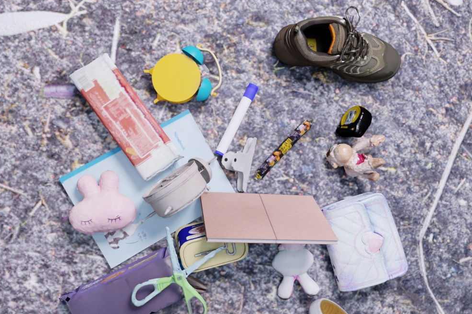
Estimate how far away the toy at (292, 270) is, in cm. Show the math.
Edges: (287, 243), (287, 299)
True size across the view ≈ 10.0 cm
Apparent size = 299 - 243 = 56 px
Focal length ≈ 440 px
Distance from the camera = focal length * true size / apparent size = 440 * 10.0 / 56 = 78.6 cm
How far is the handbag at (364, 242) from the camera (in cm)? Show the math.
Edges: (351, 196), (376, 285)
True size across the view ≈ 16.7 cm
Apparent size = sqrt((376 - 351)^2 + (285 - 196)^2) = 92 px
Distance from the camera = focal length * true size / apparent size = 440 * 16.7 / 92 = 79.9 cm
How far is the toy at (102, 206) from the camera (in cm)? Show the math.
Edges: (69, 212), (136, 212)
True size across the view ≈ 11.2 cm
Apparent size = 136 - 69 = 67 px
Distance from the camera = focal length * true size / apparent size = 440 * 11.2 / 67 = 73.6 cm
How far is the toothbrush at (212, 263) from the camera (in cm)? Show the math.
Edges: (180, 264), (246, 256)
True size across the view ≈ 11.8 cm
Apparent size = sqrt((246 - 180)^2 + (264 - 256)^2) = 66 px
Distance from the camera = focal length * true size / apparent size = 440 * 11.8 / 66 = 78.7 cm
